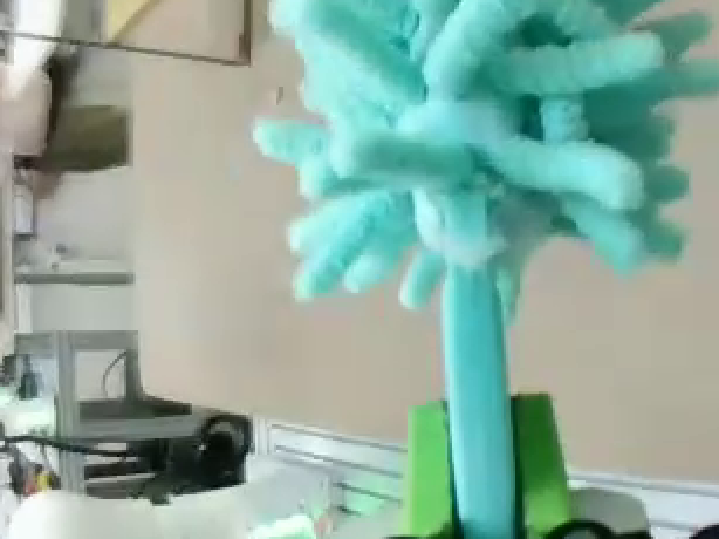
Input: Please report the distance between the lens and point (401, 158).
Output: About 108 mm from the camera.
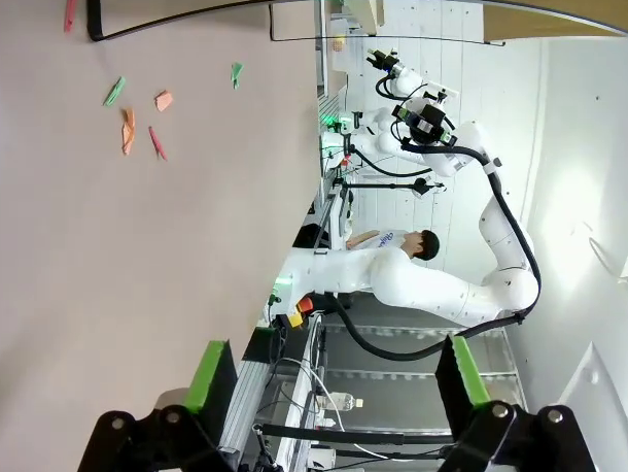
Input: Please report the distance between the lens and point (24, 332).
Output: About 150 mm from the camera.
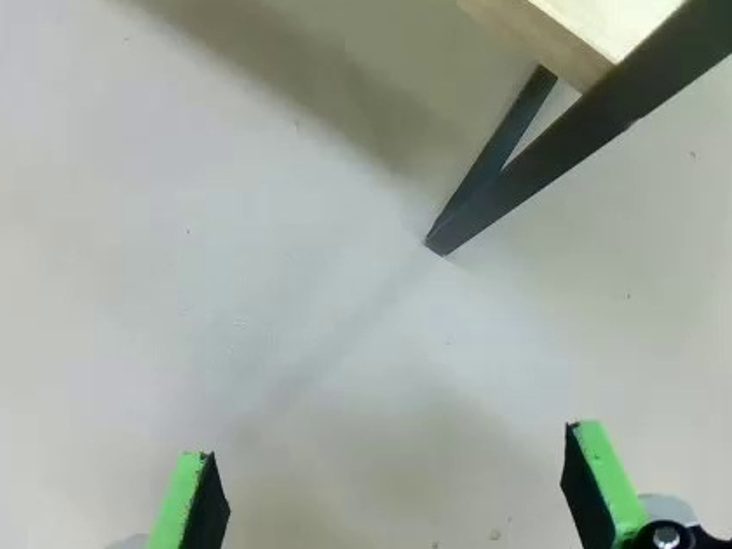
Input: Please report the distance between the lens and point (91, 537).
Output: About 234 mm from the camera.
